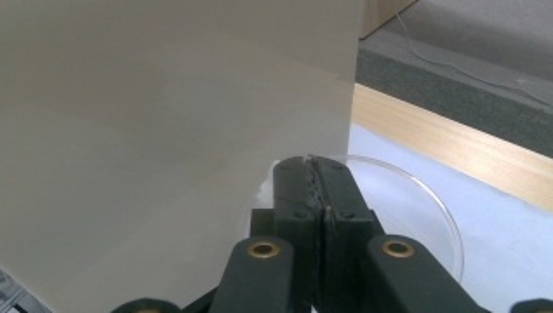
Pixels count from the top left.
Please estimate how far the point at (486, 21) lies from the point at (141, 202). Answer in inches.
Close to 82 inches.
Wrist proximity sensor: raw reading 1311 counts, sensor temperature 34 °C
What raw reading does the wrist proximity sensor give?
The wrist proximity sensor reads 1311 counts.
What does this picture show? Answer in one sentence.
A closed black gripper is in front of a large plain greyish-beige surface and a clear round-edged item on a pale surface, with a strip of light wood and a grey area behind.
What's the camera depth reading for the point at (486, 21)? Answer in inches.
Somewhere near 71 inches.
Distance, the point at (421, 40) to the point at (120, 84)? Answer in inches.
72 inches
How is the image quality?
Somewhat soft and grainy
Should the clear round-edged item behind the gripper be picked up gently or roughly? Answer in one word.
Gently
